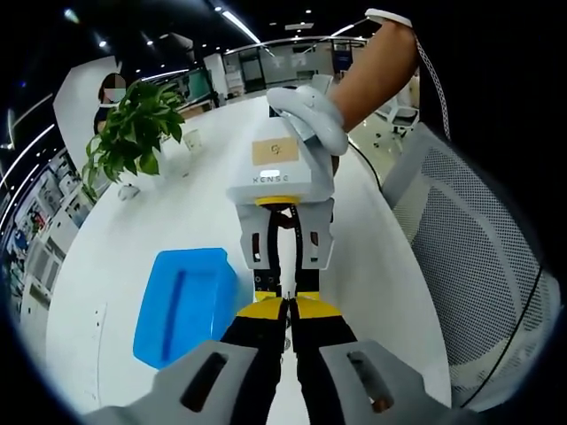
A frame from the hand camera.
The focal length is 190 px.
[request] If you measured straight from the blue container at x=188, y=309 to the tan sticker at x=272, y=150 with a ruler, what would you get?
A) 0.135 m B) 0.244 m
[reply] B) 0.244 m
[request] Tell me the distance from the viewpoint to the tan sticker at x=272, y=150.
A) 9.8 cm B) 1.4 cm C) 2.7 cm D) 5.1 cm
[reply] A) 9.8 cm
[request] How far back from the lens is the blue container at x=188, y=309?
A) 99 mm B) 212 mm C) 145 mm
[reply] B) 212 mm
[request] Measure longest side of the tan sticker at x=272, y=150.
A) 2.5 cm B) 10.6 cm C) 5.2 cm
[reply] A) 2.5 cm
